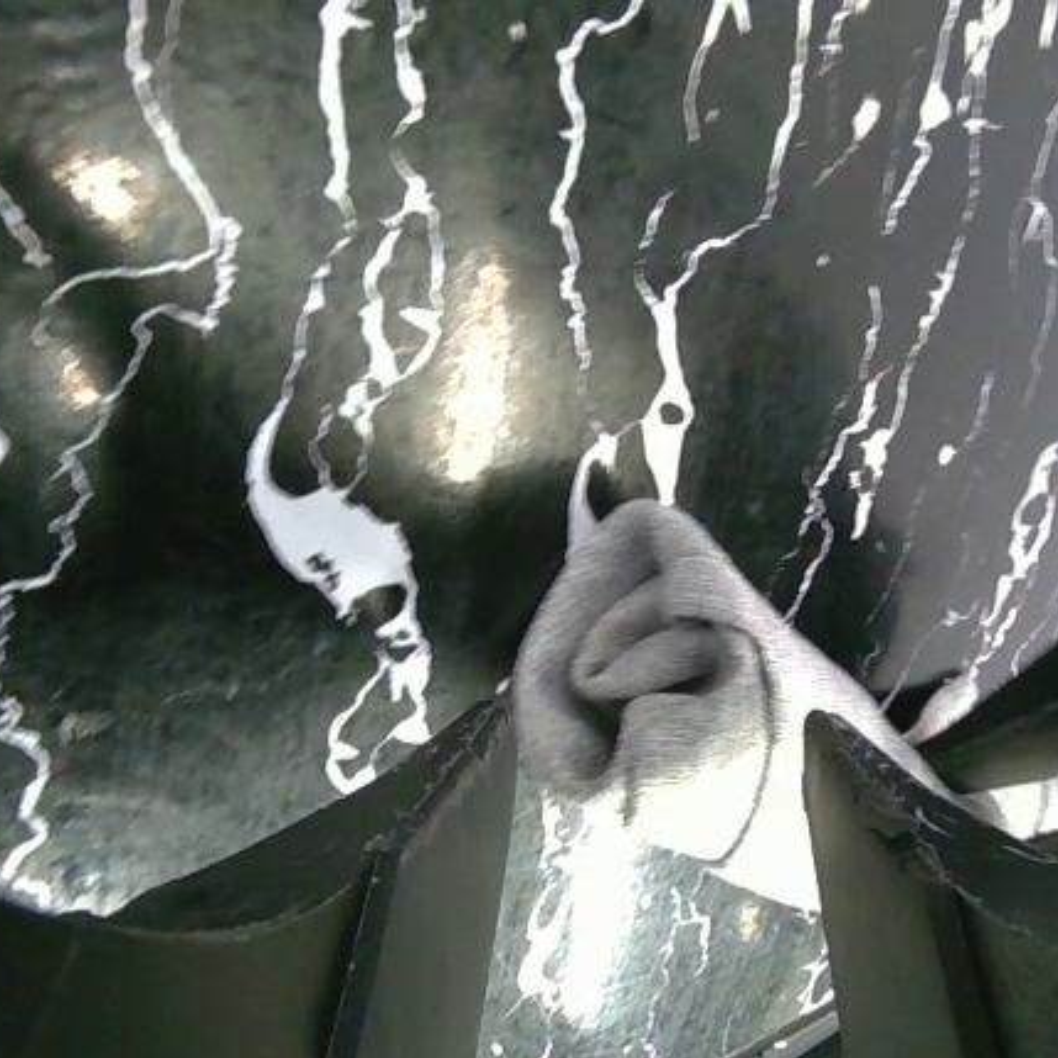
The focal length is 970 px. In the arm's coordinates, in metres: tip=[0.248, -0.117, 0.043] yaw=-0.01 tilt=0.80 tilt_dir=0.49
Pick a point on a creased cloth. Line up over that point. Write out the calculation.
Creased cloth: at (664, 689)
Going straight down, the gripper lands at: (552, 648)
Offset right in the picture ~ 0.013 m
Offset up in the picture ~ -0.007 m
Picture right, in the arm's axes = (cos(yaw), sin(yaw)) = (cos(-0.01), sin(-0.01)) = (1.000, -0.010)
Picture up, in the arm's axes = (-sin(yaw), cos(yaw)) = (0.010, 1.000)
Move = offset right * picture right + offset up * picture up = 0.013 * (1.000, -0.010) + (-0.007) * (0.010, 1.000) = (0.013, -0.007) m
Goal = tip + move = (0.248, -0.117) + (0.013, -0.007) = (0.261, -0.124) m
Length of the move = sqrt(0.013**2 + (-0.007)**2) = 0.015 m
Lined up already (within 0.02 m)? 0.015 < 0.02, so yes
